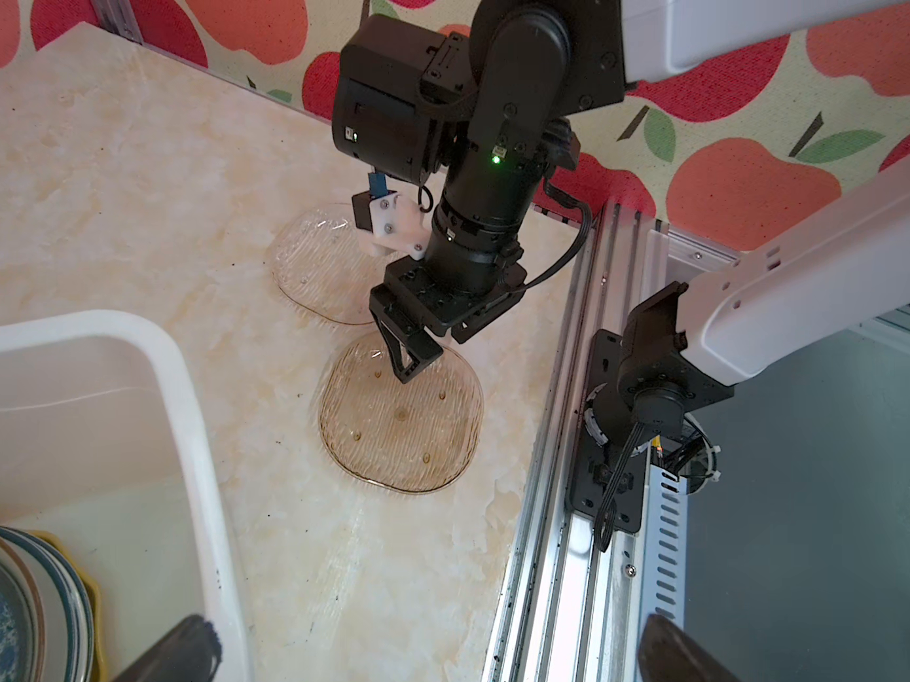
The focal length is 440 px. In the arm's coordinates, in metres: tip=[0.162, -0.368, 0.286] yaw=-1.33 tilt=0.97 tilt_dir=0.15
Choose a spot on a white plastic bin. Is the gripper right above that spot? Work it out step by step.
White plastic bin: pixel (35, 423)
Where the gripper would land: (373, 639)
Gap right in the image ≈ -0.199 m
Gap up in the image ≈ 0.102 m
Image right, in the arm's axes = (cos(yaw), sin(yaw)) = (cos(-1.33), sin(-1.33)) = (0.238, -0.971)
Image up, in the arm's axes = (-sin(yaw), cos(yaw)) = (0.971, 0.238)
Move = gap right × image right + gap up × image up = -0.199 × (0.238, -0.971) + 0.102 × (0.971, 0.238) = (0.052, 0.218) m
Goal = tip + move = (0.162, -0.368) + (0.052, 0.218) = (0.214, -0.150) m
Distance to move = √(0.052² + 0.218²) = 0.224 m
Lined up (within 0.02 m)? 0.224 ≥ 0.02, so no
